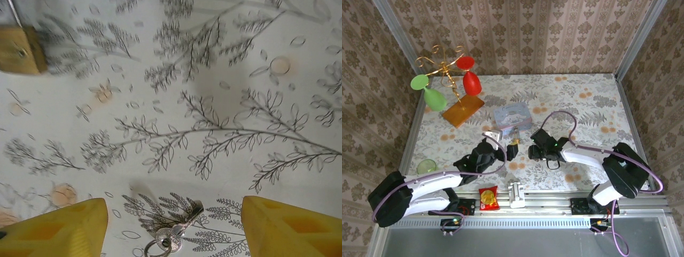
Where does the padlock located at x=18, y=50 sit, left or right, with respect to the gripper? Tell me briefly.
Left.
How far must you still advance to be level with the padlock located at x=18, y=50, in cm? Tell me briefly.
5.2 cm or so.
Robot, is the silver key located at x=184, y=227 under 1.2 cm from your finger tips? Return a boolean.
False
